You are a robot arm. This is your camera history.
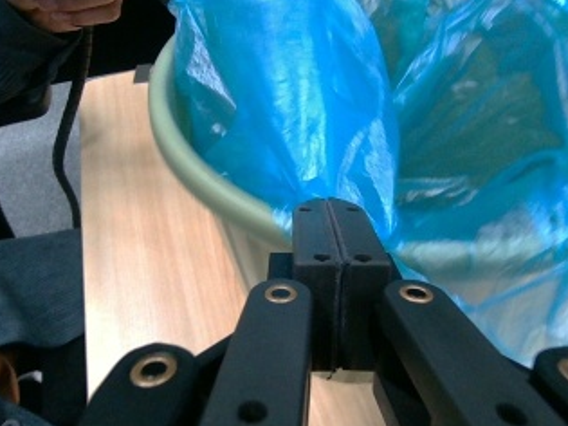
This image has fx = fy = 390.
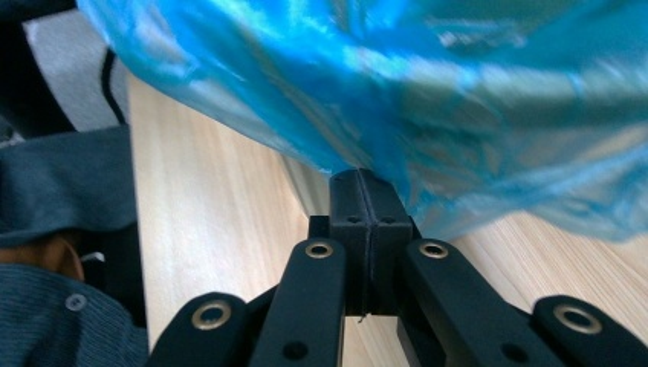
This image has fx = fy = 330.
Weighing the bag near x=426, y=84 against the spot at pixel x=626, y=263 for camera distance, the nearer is the bag near x=426, y=84.
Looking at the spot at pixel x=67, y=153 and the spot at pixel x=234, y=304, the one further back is the spot at pixel x=67, y=153.
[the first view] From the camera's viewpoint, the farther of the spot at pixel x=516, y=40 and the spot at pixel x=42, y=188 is the spot at pixel x=42, y=188.
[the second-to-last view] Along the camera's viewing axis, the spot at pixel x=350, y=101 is 16.6 cm out.
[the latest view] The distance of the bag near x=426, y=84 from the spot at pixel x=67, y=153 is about 36.5 cm.
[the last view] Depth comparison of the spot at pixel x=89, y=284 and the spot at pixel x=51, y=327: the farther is the spot at pixel x=89, y=284.
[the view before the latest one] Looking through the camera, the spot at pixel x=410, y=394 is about 7.0 cm away.
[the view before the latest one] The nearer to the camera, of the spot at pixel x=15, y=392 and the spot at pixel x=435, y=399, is the spot at pixel x=435, y=399.
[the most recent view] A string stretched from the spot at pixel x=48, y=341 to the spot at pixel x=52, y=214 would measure 9.3 cm.
